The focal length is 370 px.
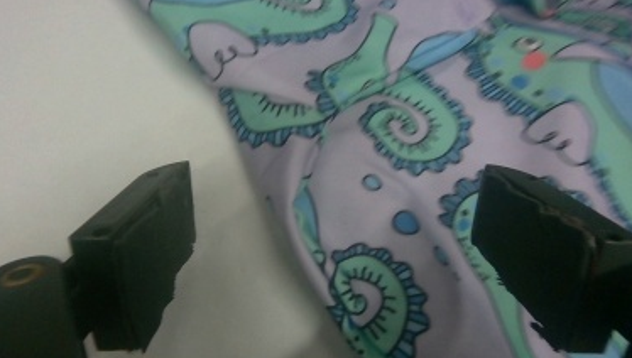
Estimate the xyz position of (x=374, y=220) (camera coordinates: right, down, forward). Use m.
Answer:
(0.017, 0.012, 0.111)

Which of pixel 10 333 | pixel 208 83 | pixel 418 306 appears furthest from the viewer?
pixel 208 83

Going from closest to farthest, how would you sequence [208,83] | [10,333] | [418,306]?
[10,333] < [418,306] < [208,83]

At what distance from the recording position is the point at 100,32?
0.135 metres

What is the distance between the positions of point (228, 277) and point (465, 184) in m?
0.083

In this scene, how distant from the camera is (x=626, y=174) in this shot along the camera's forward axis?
13.0 centimetres

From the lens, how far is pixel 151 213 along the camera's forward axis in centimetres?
7.0

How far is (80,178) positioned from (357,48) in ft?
0.336

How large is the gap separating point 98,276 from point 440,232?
3.64 inches

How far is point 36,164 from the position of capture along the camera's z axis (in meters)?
0.108

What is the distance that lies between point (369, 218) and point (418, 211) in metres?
0.017

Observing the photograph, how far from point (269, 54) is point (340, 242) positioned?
0.222 ft

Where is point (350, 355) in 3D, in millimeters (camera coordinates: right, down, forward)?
(9, 47, 99)

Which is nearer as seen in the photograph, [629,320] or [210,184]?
[629,320]

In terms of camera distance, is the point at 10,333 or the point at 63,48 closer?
the point at 10,333

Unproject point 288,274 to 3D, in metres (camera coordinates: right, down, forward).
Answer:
(-0.008, 0.027, 0.105)

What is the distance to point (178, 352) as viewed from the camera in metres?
0.092

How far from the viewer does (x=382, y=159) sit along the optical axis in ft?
0.410

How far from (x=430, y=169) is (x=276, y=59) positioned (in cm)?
6.4

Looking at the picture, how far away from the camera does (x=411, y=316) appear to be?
0.321 feet

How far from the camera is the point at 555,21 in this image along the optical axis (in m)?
0.159

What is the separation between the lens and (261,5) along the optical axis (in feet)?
0.460
